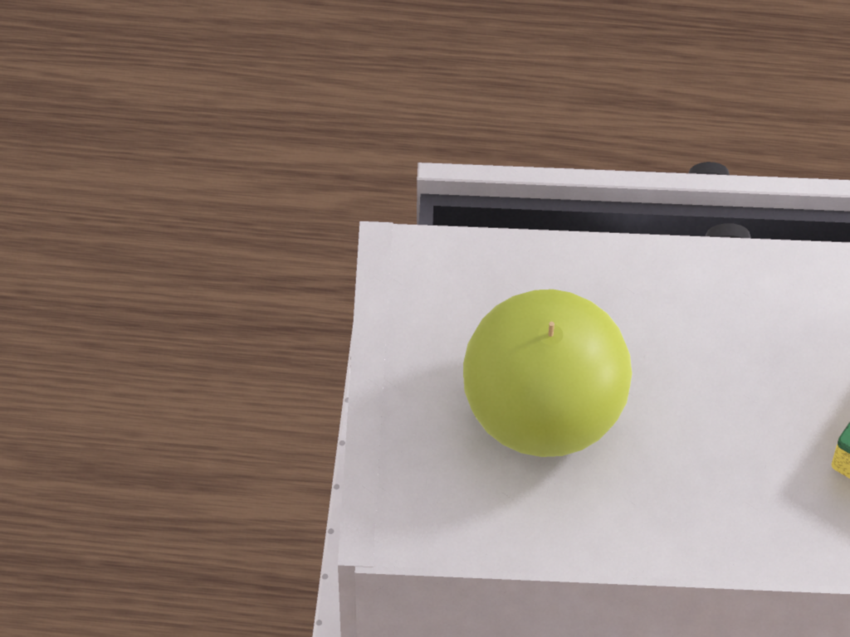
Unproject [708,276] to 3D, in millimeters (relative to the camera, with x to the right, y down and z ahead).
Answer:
(147, -22, 1494)

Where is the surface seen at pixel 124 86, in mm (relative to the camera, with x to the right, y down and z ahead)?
(-324, -251, 3108)

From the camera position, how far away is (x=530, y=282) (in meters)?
1.491

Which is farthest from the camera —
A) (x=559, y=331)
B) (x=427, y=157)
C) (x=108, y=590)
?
(x=427, y=157)

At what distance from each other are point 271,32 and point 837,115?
622mm

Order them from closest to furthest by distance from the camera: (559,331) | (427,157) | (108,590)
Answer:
(559,331), (108,590), (427,157)

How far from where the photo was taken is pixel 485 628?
145.8 cm

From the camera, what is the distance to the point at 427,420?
145.0cm

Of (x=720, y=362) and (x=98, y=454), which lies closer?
(x=720, y=362)

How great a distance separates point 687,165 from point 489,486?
166.9 centimetres

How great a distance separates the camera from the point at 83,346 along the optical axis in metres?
2.946

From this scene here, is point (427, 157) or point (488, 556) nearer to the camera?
point (488, 556)

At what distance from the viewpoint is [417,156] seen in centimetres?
306.6

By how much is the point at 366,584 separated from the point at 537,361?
0.469ft

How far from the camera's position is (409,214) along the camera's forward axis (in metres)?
3.029

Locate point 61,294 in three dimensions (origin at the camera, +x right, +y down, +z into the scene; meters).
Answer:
(-0.377, -0.025, 2.977)

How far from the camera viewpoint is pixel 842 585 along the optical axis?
4.612 feet

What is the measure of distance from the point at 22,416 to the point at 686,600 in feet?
5.184

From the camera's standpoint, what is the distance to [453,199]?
5.518ft

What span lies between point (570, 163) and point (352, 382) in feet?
5.337

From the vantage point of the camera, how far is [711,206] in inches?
66.19

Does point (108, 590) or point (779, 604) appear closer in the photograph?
point (779, 604)

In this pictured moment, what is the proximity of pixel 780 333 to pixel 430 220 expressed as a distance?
275 mm
